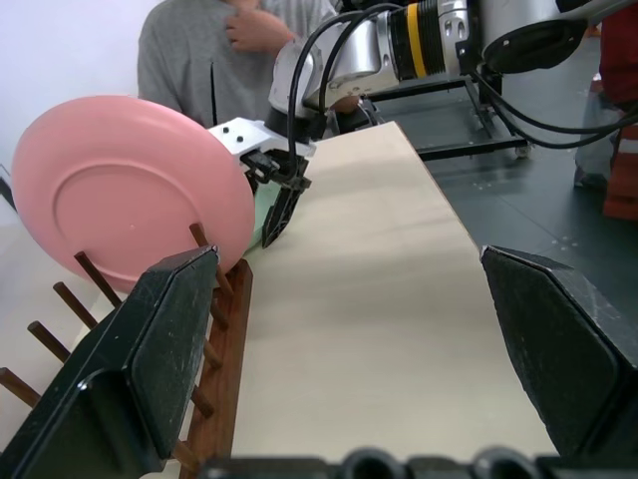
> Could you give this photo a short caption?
A pink plate stands in a wooden dish rack while a robot arm reaches in across the table.
> Would you say the spot at pixel <494, 62> sits under 0.14 m away from the camera? Return a boolean.
false
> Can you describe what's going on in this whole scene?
A pale tabletop is seen from between two dark gripper fingers, with a pink plate and a wooden rack with upright pegs on the left. Another robot arm with black cables reaches in from the top right, its gripper near something pale green behind the plate. Someone in a grey top is behind the table, and part of someone in red is visible at the right edge.
> i need the depth for the spot at pixel <273, 304>
Measure in meters.
around 0.353 m
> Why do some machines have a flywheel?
A flywheel stores rotational energy and helps keep the machine's speed steady.
> How far is the person near <218, 51> from where the picture was taken (meters)?
around 0.877 m
